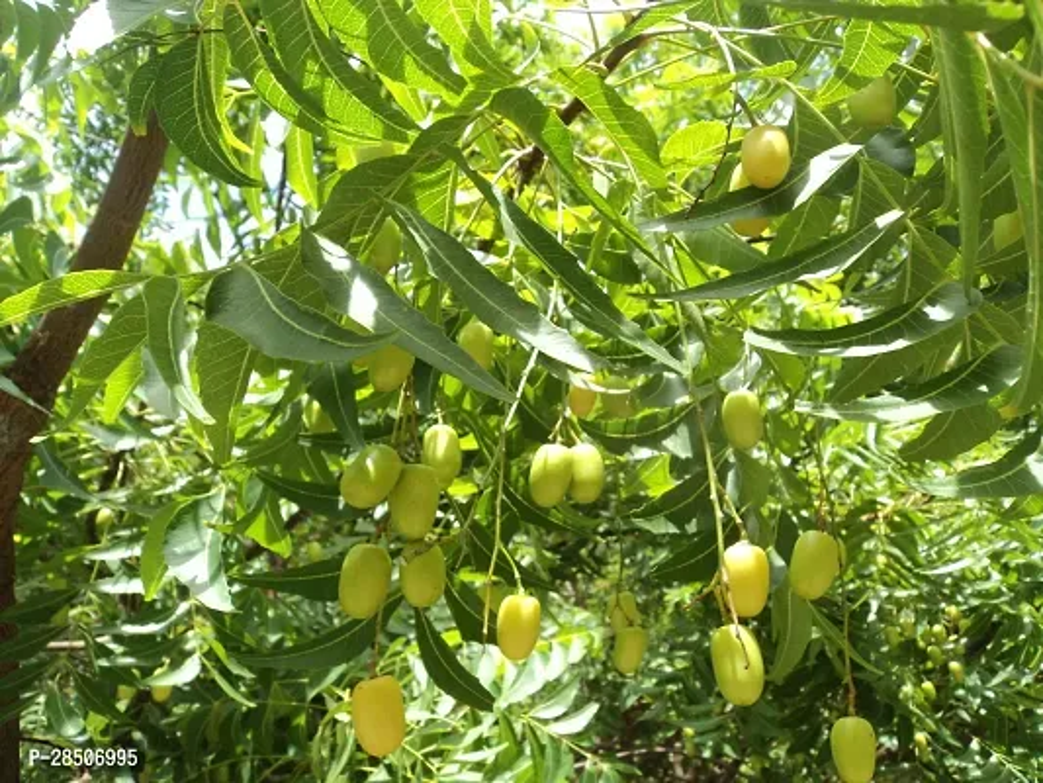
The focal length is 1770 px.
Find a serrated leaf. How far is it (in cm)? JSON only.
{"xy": [875, 327], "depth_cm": 36.5}
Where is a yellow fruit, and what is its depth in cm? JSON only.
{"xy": [364, 580], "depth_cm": 39.7}
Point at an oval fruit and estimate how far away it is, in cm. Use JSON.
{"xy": [736, 664], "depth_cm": 39.0}
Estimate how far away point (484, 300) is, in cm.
34.7
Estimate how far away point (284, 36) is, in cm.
36.2
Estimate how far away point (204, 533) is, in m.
0.491
